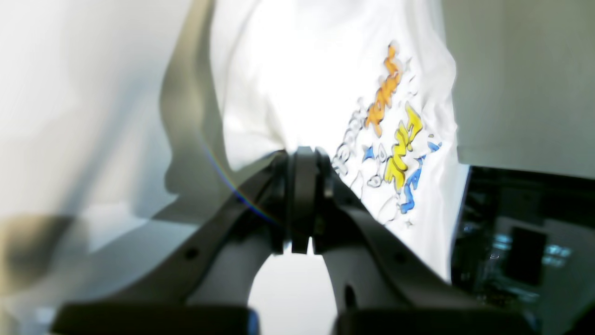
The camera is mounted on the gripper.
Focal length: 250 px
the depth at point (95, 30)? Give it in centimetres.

roughly 12.0 centimetres

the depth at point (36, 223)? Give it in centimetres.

roughly 11.1 centimetres

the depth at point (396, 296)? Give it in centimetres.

roughly 5.5 centimetres

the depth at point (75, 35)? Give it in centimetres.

roughly 11.6 centimetres

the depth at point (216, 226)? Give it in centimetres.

roughly 7.4 centimetres

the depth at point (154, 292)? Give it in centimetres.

roughly 5.3 centimetres

